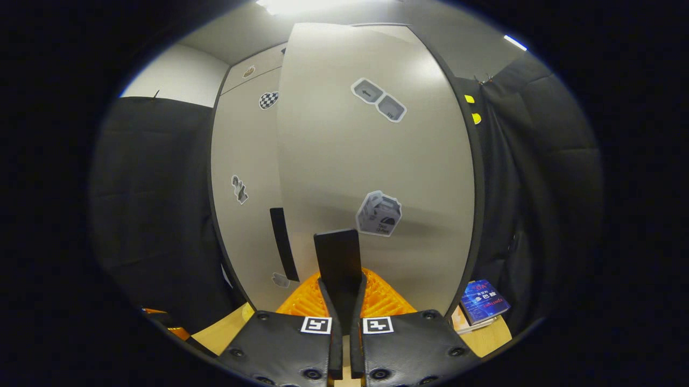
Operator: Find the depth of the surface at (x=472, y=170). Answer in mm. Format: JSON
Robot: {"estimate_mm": 196}
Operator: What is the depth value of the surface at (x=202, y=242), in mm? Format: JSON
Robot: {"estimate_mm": 674}
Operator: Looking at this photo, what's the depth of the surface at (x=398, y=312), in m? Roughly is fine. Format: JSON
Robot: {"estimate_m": 0.07}
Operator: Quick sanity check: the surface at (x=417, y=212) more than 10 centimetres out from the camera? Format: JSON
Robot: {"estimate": true}
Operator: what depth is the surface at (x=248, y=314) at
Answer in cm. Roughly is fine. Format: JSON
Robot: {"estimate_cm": 45}
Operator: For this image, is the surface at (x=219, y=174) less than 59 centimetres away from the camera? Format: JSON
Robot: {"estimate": true}
